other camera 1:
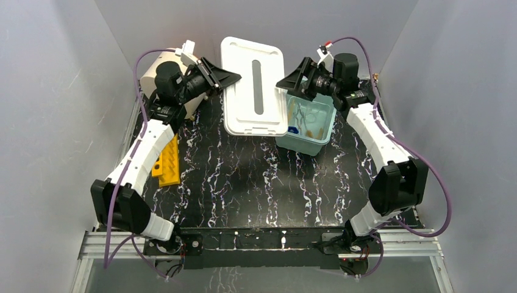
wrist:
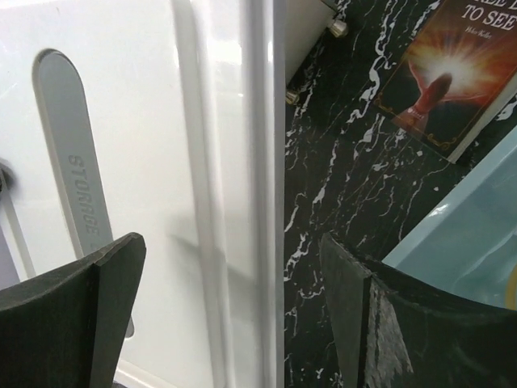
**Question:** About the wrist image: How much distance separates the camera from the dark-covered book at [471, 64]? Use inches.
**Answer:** 15.0

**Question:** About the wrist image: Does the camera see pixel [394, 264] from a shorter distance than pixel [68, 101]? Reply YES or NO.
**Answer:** NO

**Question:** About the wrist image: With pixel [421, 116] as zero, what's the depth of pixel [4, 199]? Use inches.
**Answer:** -7.4

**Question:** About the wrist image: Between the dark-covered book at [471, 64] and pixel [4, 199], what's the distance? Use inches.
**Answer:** 17.7

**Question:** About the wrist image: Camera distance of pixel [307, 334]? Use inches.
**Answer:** 19.5

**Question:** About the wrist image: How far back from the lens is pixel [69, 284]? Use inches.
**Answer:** 3.4

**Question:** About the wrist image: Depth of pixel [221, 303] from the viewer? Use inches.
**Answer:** 6.6

